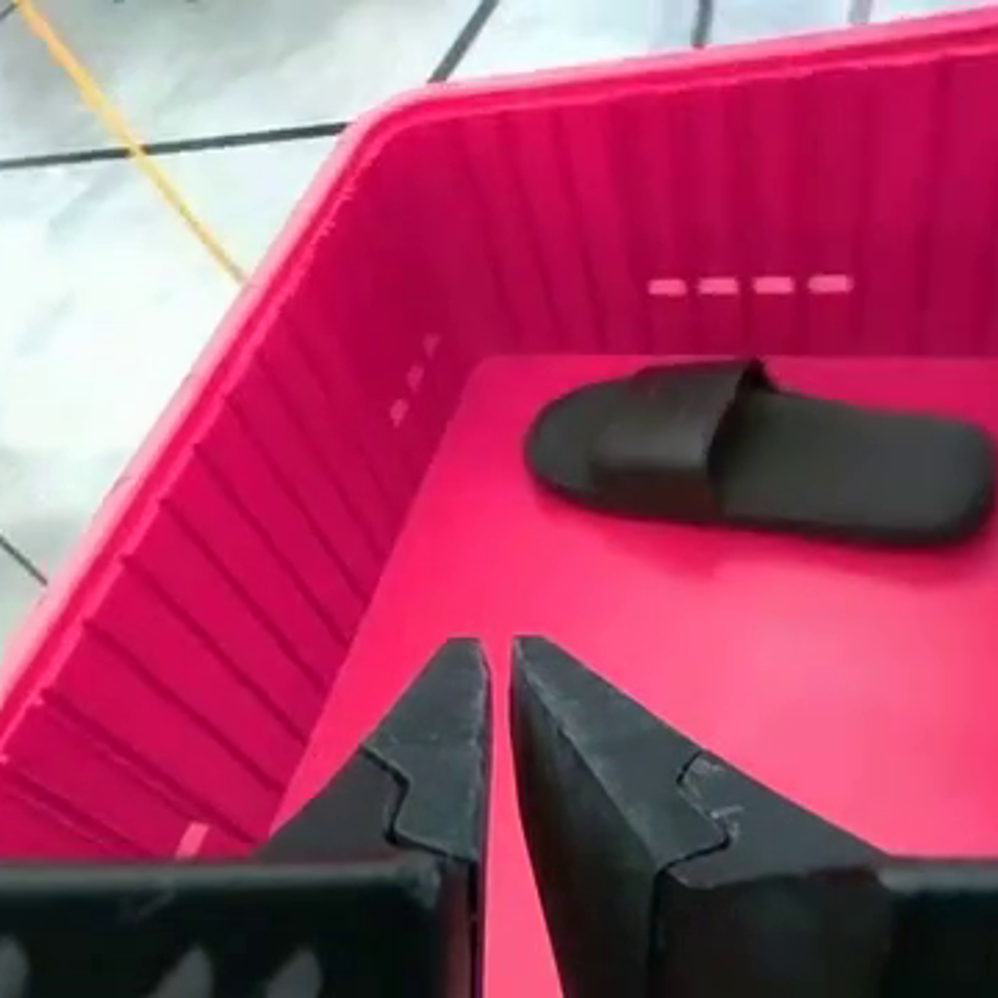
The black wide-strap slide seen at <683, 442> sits 49.3 cm from the camera.
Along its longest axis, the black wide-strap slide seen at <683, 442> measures 25.3 cm.
